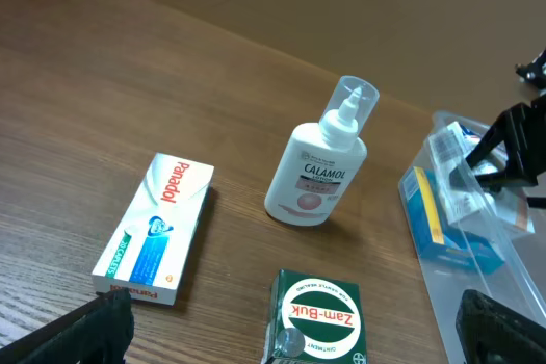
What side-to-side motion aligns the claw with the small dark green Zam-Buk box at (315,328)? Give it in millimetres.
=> right: 13
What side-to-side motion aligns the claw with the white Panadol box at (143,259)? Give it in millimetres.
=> left: 99
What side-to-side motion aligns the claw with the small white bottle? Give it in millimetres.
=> right: 21
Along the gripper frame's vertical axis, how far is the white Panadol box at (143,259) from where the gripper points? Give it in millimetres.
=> down: 64
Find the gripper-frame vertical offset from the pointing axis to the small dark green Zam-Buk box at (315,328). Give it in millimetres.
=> down: 107
